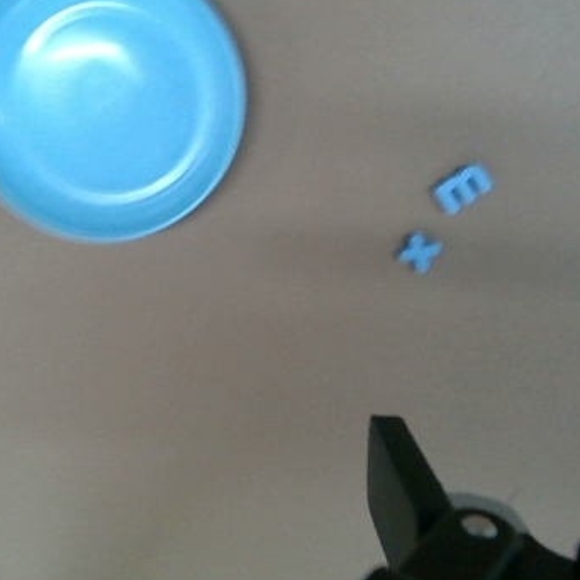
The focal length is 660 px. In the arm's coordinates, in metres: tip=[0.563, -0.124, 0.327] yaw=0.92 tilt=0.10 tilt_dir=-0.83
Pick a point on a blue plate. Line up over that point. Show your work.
Blue plate: at (100, 95)
Where the gripper would land: (209, 204)
Gap right in the image ≈ -0.076 m
Gap up in the image ≈ 0.082 m
Image right, in the arm's axes = (cos(yaw), sin(yaw)) = (cos(0.92), sin(0.92)) = (0.606, 0.796)
Image up, in the arm's axes = (-sin(yaw), cos(yaw)) = (-0.796, 0.606)
Move = gap right × image right + gap up × image up = -0.076 × (0.606, 0.796) + 0.082 × (-0.796, 0.606) = (-0.111, -0.011) m
Goal = tip + move = (0.563, -0.124) + (-0.111, -0.011) = (0.452, -0.135) m
Length of the move = √((-0.111)² + (-0.011)²) = 0.112 m
Lined up to begin with (within 0.02 m)? 0.112 ≥ 0.02, so no
